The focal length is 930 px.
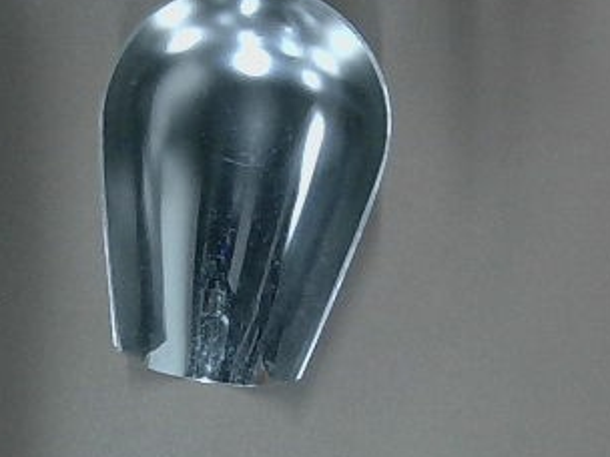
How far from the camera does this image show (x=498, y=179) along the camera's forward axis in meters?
0.359

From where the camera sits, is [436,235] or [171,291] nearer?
[171,291]

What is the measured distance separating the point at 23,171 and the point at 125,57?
7.0 centimetres

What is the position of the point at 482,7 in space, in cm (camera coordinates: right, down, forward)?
(6.6, -8.2, 35.6)

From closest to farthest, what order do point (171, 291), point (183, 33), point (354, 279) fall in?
point (183, 33), point (171, 291), point (354, 279)

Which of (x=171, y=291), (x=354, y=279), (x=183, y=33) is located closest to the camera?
(x=183, y=33)

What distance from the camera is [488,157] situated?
1.176 ft

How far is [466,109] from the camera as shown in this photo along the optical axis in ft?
1.172

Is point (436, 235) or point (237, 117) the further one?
point (436, 235)

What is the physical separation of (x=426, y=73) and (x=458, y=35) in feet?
0.059

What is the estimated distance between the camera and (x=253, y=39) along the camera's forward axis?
30.8cm

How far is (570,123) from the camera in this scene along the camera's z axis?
0.360m

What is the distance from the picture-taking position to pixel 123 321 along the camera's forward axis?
1.100ft

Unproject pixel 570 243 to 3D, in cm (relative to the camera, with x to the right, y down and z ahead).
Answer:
(10.2, 0.6, 36.2)

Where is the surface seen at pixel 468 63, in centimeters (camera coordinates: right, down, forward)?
(6.1, -6.2, 35.6)

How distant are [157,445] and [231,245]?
0.090 metres

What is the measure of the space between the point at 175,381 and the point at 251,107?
4.44 inches

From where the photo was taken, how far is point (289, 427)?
358 millimetres

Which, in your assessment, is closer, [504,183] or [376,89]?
[376,89]

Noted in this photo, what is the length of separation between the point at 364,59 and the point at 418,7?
0.193ft

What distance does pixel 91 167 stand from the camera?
0.351 meters

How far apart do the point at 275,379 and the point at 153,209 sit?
0.078m

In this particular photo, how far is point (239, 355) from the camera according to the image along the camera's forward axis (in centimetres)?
33.9
